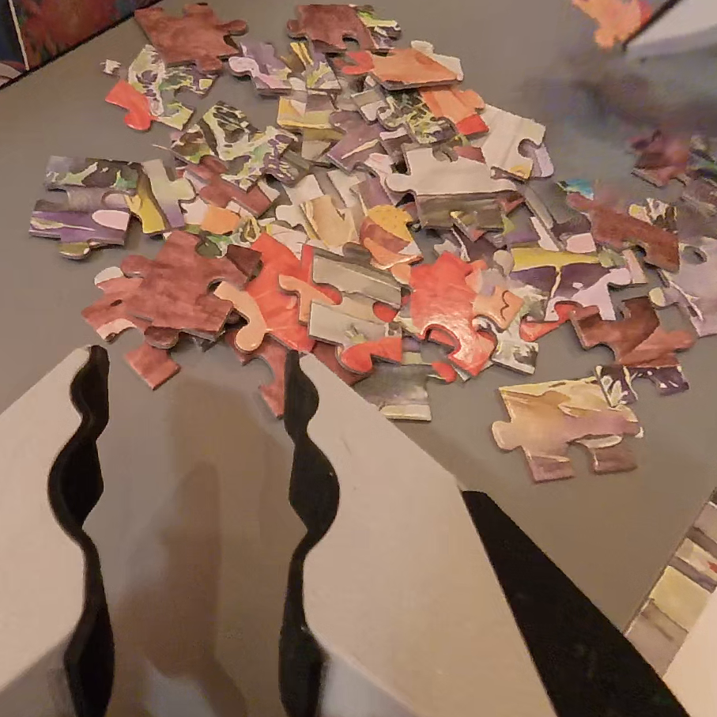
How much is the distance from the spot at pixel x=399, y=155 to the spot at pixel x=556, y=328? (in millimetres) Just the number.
82
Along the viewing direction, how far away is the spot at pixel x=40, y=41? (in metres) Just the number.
0.221
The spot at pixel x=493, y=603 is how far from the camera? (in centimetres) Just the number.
8.0
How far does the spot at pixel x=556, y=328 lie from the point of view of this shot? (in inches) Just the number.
9.3
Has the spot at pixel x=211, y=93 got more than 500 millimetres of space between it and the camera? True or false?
false
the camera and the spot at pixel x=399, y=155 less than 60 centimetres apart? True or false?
true
